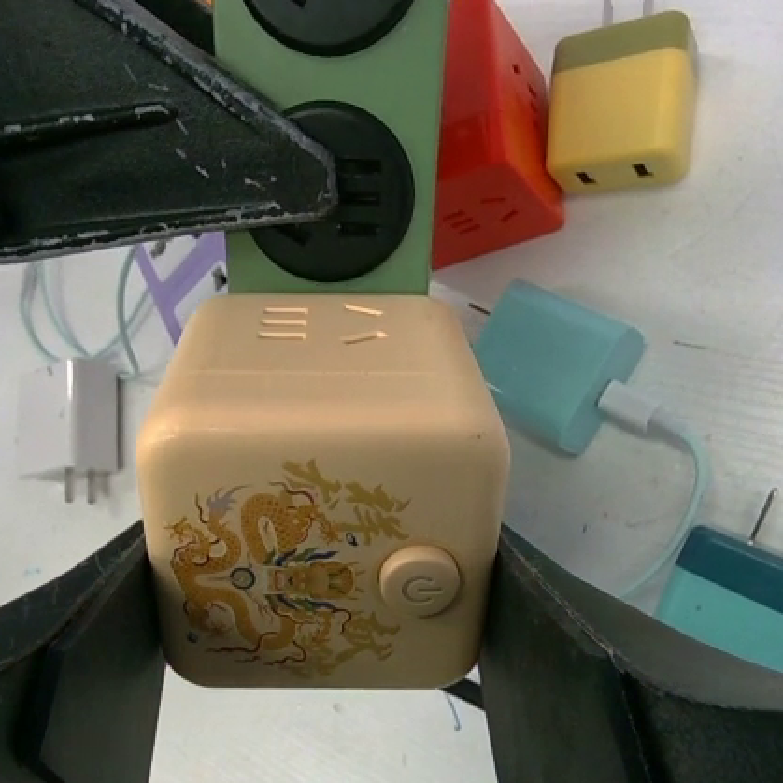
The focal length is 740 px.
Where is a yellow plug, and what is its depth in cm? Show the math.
Location: (625, 107)
Edge pixels: (622, 23), (622, 189)
Apparent size = 189 - 23 = 166 px
Physical size ≈ 4.9 cm
Distance = focal length · physical size / apparent size = 740 · 4.9 / 166 = 21.8 cm
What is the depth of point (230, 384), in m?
0.111
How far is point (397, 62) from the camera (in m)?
0.138
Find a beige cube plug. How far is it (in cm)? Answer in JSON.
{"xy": [316, 518], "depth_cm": 10.6}
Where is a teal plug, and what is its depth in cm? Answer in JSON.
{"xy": [755, 593], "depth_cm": 18.7}
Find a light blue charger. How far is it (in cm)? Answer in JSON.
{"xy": [559, 369], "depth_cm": 22.3}
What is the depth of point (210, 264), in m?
0.312
